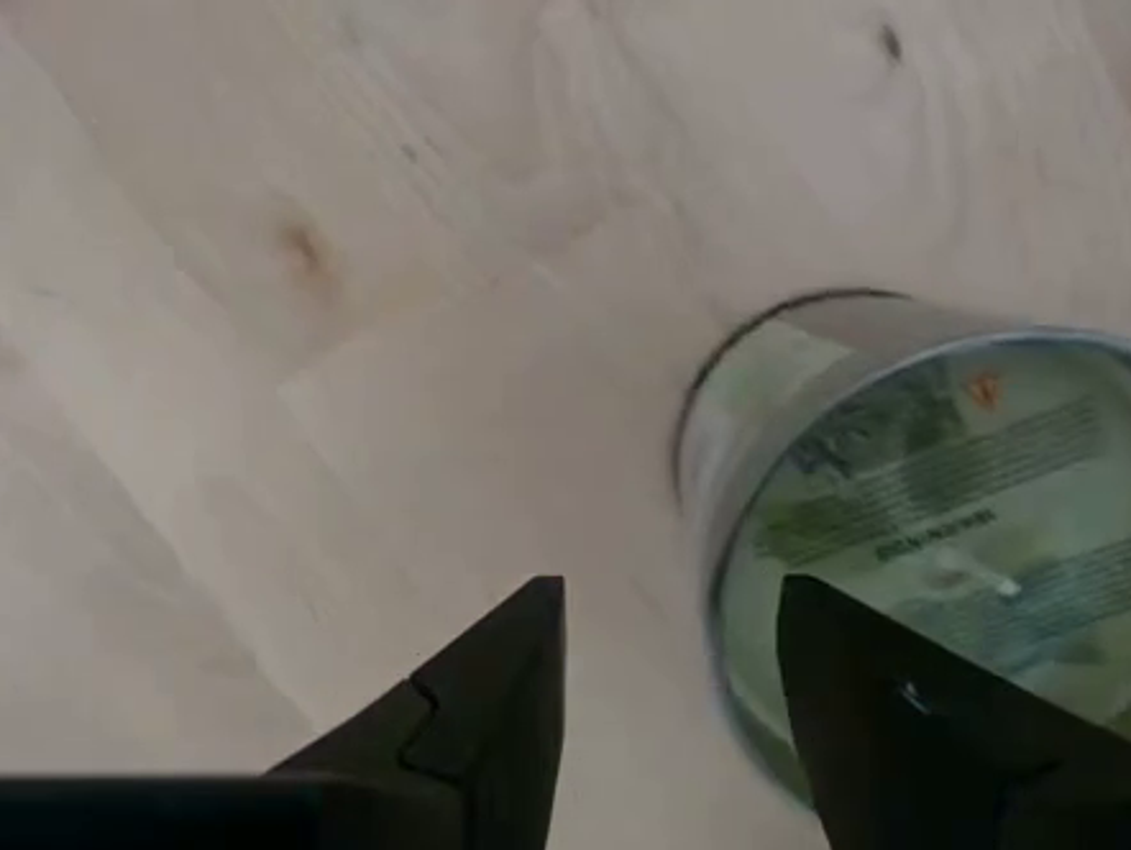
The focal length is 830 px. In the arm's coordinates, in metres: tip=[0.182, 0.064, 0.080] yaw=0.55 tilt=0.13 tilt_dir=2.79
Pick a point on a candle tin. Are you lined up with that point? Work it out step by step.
Candle tin: pixel (994, 554)
Spot straight below the gripper: (662, 443)
Offset right in the picture ≈ 0.054 m
Offset up in the picture ≈ -0.002 m
Picture right, in the arm's axes = (cos(yaw), sin(yaw)) = (cos(0.55), sin(0.55)) = (0.853, 0.523)
Picture up, in the arm's axes = (-sin(yaw), cos(yaw)) = (-0.523, 0.853)
Move = offset right · picture right + offset up · picture up = 0.054 · (0.853, 0.523) + (-0.002) · (-0.523, 0.853) = (0.047, 0.027) m
Target = tip + move = (0.182, 0.064) + (0.047, 0.027) = (0.229, 0.091) m
Distance to move = √(0.047² + 0.027²) = 0.054 m
Lined up (within 0.02 m)? 0.054 ≥ 0.02, so no
